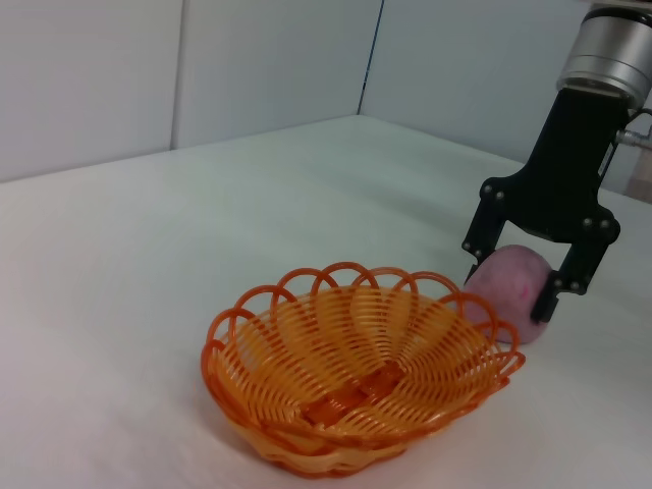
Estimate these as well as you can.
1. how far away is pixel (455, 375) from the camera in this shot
roughly 324 mm
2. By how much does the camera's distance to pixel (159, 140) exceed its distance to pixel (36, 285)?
roughly 226 mm
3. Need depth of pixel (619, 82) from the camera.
roughly 346 mm
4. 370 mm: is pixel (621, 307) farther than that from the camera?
yep
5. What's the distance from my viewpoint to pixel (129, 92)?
roughly 528 mm
